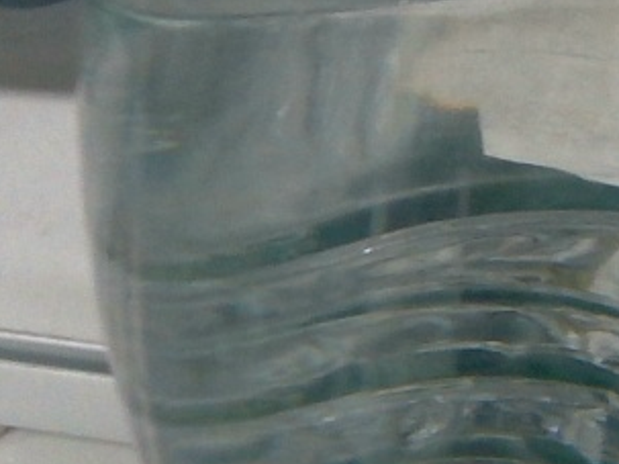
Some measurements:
I want to know how far the spot at pixel (52, 370) is from the camera.
A. 33 in
B. 19 in
C. 11 in
D. 7 in
=> C.
What is the distance between the camera and the spot at pixel (35, 383)?
A. 22 in
B. 12 in
=> B.
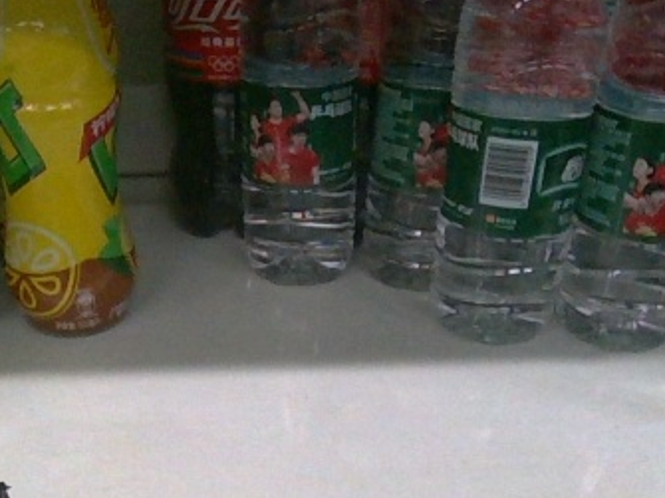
I want to know how far the spot at pixel (380, 127) is from the camera.
A. 18 in
B. 25 in
=> A.
What is the distance between the camera and the spot at pixel (88, 0)?
A. 14 in
B. 3 in
C. 7 in
=> A.
